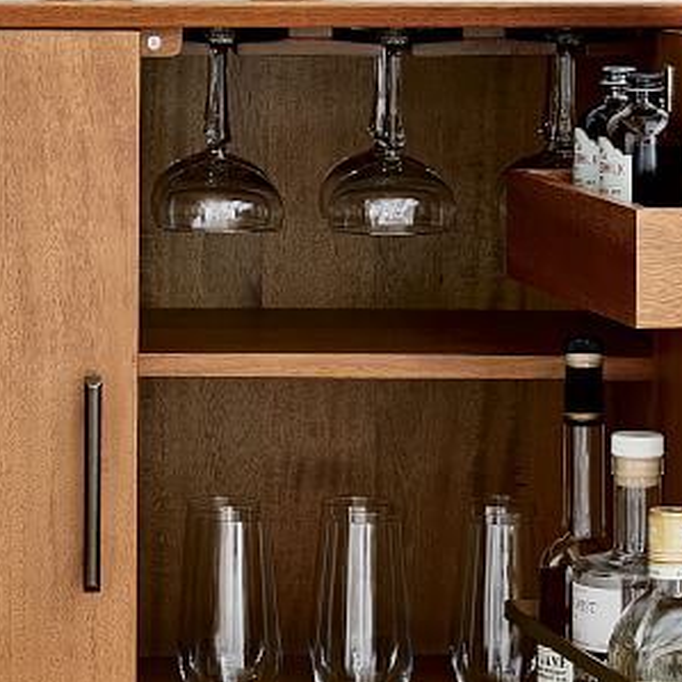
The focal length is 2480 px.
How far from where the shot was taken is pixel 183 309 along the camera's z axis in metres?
2.63

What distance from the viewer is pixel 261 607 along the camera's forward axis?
235 centimetres

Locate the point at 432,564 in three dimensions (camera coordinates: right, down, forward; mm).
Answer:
(98, 241, 2671)

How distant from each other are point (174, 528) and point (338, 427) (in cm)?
21

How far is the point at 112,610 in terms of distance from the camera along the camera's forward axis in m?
2.16

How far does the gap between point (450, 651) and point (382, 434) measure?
248mm

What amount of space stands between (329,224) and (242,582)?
0.37 metres

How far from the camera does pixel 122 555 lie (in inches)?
85.1

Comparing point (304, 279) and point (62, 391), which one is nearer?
point (62, 391)

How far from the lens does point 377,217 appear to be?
7.84ft

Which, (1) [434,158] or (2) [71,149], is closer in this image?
(2) [71,149]

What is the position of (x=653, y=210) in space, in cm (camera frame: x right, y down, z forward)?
(24, -10, 192)

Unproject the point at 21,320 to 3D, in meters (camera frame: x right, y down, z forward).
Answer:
(-0.27, -0.02, 2.13)

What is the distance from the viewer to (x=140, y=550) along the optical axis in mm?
2664

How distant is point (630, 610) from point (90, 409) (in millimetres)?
491

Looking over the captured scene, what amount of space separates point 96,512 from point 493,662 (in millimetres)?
446

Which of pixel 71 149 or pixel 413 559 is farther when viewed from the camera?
pixel 413 559

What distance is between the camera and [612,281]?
199 cm

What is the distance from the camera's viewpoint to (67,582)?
2.16m

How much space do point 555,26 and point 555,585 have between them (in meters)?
0.49

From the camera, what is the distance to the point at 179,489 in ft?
8.74
